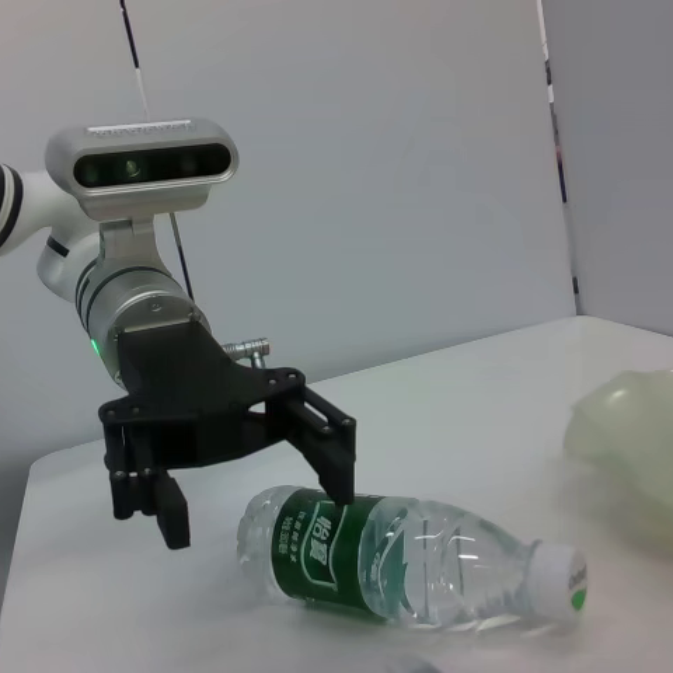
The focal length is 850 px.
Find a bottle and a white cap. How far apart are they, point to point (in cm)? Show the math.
Bottle: at (411, 561), depth ≈ 40.5 cm
White cap: at (557, 567), depth ≈ 37.7 cm
Difference across the image ≈ 5.9 cm
Depth difference = 40.5 − 37.7 = 2.8 cm
Straight-line distance = √(difference across the image² + depth difference²) = √(5.9² + 2.8²) = 6.5 cm
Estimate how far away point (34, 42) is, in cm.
79.5
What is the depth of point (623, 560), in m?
0.445
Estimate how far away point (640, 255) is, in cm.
79.9
